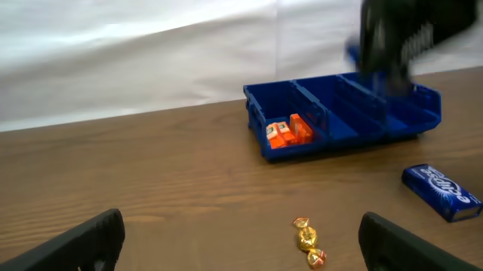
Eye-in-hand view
Prompt: depth from camera for the blue pack
Response: 286 millimetres

Prompt: Can you see if the blue pack is left of the fingertips?
Response: no

